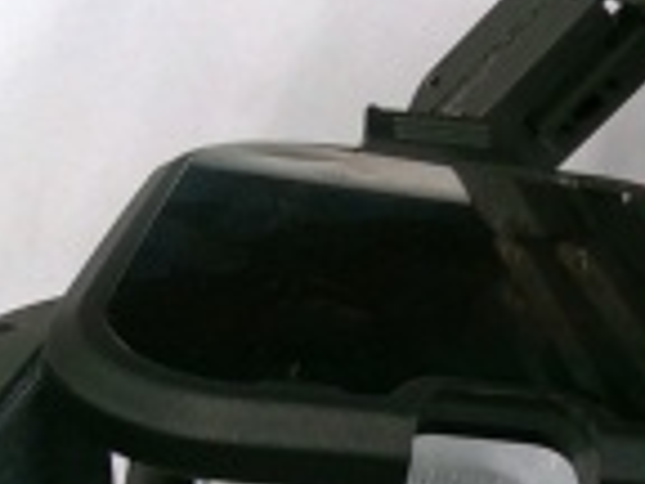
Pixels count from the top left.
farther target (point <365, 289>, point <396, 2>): point <396, 2>
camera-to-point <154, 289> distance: 9 cm
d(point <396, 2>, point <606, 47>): 13 cm
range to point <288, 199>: 10 cm
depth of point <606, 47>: 16 cm
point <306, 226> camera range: 10 cm
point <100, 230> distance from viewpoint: 24 cm
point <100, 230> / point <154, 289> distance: 15 cm
